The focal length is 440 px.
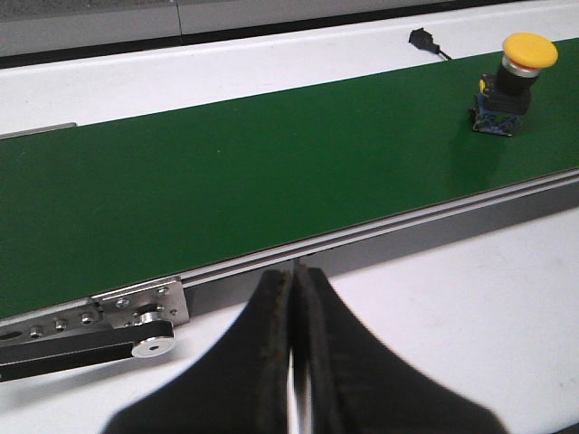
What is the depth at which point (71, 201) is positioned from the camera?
12.14 inches

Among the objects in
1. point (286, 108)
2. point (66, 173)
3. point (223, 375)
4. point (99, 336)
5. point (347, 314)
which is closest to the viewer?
point (223, 375)

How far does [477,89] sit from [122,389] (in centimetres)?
37.8

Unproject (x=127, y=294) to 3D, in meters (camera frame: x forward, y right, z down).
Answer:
(0.272, -0.100, 0.059)

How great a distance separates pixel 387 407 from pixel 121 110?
459 millimetres

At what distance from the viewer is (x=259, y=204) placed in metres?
0.316

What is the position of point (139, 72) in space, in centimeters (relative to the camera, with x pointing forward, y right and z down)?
(50.1, -16.9, -13.9)

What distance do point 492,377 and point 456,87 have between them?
245 millimetres

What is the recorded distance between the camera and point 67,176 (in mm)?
321

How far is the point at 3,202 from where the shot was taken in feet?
0.998

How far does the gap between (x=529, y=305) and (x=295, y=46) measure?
0.380 metres

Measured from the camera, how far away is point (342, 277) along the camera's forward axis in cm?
36.4

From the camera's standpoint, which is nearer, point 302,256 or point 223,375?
point 223,375

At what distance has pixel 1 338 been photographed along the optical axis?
25.8cm

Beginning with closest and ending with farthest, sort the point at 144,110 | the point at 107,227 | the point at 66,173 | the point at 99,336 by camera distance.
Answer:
the point at 99,336, the point at 107,227, the point at 66,173, the point at 144,110

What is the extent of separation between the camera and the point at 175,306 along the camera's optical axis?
30.5 centimetres

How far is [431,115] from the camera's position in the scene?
38.3 cm

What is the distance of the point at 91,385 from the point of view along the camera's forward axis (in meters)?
0.303

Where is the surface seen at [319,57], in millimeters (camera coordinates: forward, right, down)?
(538, 36, -169)

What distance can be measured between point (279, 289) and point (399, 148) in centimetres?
27.3

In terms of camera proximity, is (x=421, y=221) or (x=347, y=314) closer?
(x=347, y=314)

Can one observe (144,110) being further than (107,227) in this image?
Yes

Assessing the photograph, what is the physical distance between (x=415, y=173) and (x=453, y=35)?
327 millimetres
